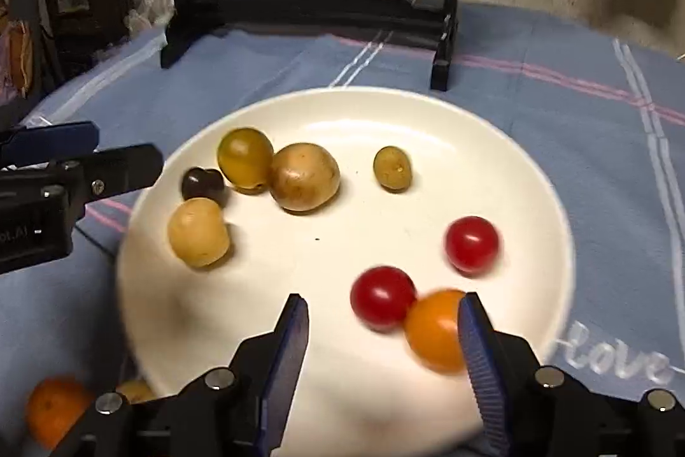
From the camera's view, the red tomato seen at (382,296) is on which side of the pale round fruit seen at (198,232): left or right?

right

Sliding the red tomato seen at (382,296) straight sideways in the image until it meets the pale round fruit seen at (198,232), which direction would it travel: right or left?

left

